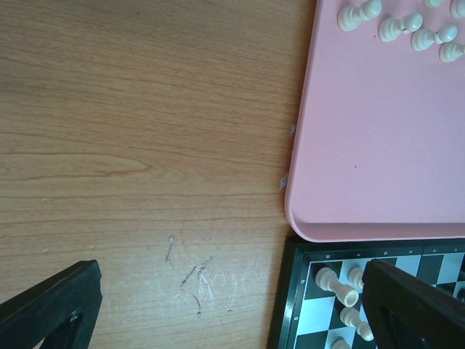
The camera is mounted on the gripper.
How far must the end effector move forward until its tips are level with the pale pawn seen at (391, 28) (cm)? A rough figure will do. Answer in a sentence. Answer: It's 16 cm.
Do I correct left or right to get aligned with the board seen at (306, 321)? Answer in a sentence. Answer: That's right.
Left or right: where is the pink tray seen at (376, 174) relative to the jaws? Tell me briefly. Answer: Right, that's it.
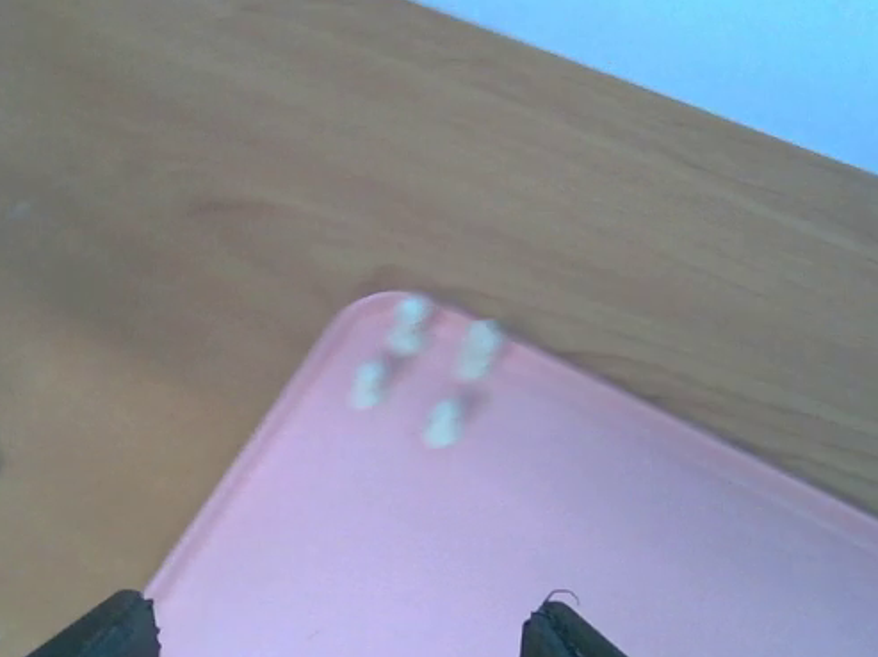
How far must the end effector move forward until its tips are level with the pink tray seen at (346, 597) (cm)? A rough figure will do. Answer in a sentence. Answer: It's 16 cm.
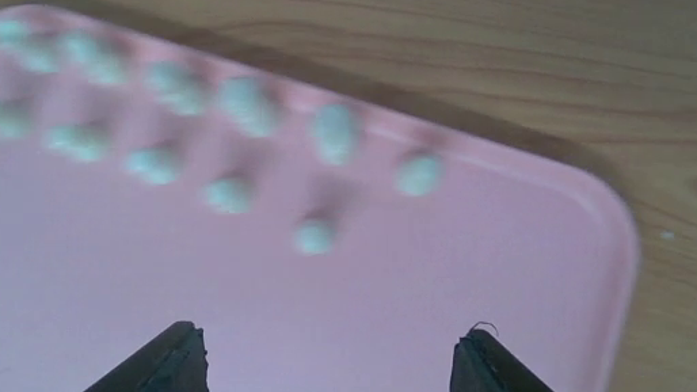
How far must the end effector move forward until its tips are level with the pink tray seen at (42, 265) (cm)? A rough figure will do. Answer in a sentence. Answer: It's 12 cm.
